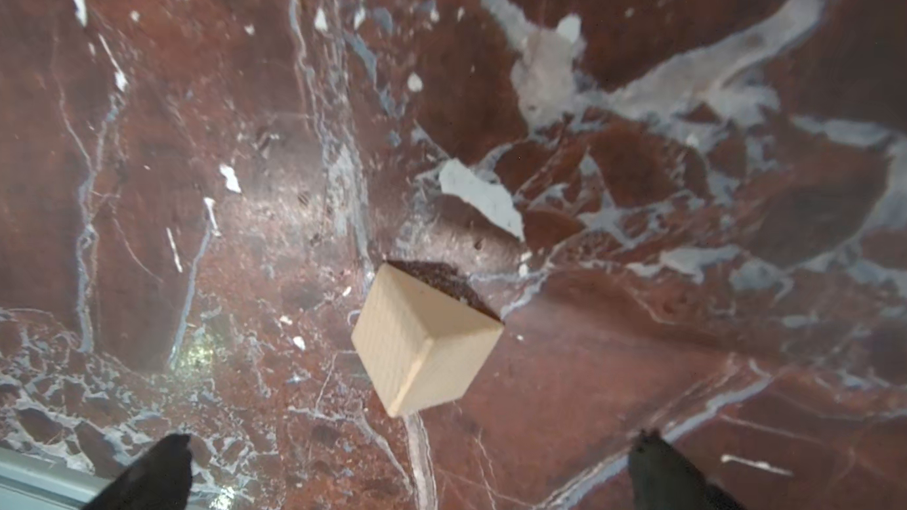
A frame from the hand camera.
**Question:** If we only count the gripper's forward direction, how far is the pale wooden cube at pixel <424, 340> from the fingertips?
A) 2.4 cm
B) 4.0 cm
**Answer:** A)

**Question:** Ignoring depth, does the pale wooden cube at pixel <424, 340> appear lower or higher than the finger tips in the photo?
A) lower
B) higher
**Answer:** B)

